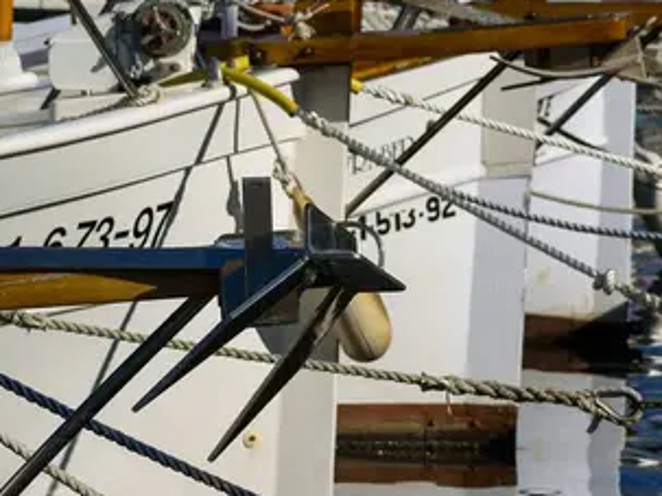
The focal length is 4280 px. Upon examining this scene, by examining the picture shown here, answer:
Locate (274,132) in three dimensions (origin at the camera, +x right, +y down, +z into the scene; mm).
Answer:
(-194, -396, 14628)

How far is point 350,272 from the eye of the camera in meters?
7.76

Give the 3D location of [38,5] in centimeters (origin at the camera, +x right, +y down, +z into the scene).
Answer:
(-199, -165, 2900)

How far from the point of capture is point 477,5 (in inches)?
632

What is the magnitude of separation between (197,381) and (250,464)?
50cm

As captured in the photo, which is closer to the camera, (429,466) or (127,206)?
(127,206)

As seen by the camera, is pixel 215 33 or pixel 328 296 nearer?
pixel 328 296

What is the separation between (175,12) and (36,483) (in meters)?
1.67

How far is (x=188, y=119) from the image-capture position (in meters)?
14.1

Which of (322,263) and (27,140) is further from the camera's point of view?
(27,140)

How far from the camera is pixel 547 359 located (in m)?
23.3

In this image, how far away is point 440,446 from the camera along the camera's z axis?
1957cm

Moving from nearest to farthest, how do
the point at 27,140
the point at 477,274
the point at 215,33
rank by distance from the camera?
1. the point at 27,140
2. the point at 215,33
3. the point at 477,274

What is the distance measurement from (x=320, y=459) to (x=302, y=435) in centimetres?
11

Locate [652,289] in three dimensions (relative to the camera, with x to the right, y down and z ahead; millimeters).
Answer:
(1998, 258, 26679)

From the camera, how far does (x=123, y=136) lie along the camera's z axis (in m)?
13.7

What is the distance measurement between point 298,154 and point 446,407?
485cm

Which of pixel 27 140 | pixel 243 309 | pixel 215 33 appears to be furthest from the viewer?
pixel 215 33

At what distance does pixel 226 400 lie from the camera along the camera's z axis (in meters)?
14.9

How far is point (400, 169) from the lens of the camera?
47.4 ft

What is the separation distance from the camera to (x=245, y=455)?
597 inches

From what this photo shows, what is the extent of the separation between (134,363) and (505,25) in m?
6.46

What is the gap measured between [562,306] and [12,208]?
437 inches
